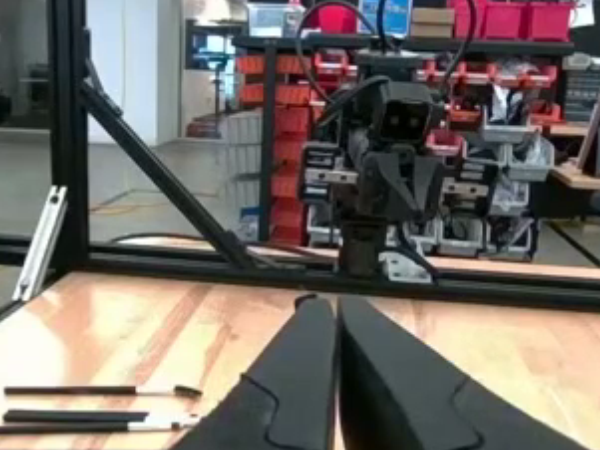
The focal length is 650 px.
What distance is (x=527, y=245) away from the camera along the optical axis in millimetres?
2332

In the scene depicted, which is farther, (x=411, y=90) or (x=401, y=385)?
(x=411, y=90)

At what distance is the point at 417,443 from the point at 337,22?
8.380 ft

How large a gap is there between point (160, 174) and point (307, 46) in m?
1.871

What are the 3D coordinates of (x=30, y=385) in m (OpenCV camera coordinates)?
(-0.218, 0.130, 0.513)

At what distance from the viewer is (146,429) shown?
46.4cm

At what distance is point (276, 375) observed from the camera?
74 millimetres

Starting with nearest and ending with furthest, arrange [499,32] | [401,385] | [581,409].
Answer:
1. [401,385]
2. [581,409]
3. [499,32]

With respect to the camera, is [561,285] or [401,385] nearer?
[401,385]

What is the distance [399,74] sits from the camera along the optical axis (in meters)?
0.635

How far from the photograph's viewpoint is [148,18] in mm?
5044

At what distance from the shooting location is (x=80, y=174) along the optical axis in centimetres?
77.6

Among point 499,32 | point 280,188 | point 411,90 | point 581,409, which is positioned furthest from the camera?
point 280,188

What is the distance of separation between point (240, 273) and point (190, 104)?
4.611 m

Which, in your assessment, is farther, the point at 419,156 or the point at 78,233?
the point at 78,233

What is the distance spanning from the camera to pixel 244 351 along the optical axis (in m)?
0.605

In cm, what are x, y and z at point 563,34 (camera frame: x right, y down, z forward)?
(87.8, -63.8, 218.9)

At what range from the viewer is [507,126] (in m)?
2.189

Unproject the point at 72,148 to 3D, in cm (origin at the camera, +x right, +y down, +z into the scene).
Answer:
(-27.5, -9.3, 76.2)

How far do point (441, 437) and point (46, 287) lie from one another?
2.433ft

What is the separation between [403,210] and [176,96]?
16.041 feet

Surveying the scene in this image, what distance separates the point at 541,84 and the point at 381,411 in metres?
2.329

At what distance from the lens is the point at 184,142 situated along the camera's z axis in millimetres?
5245
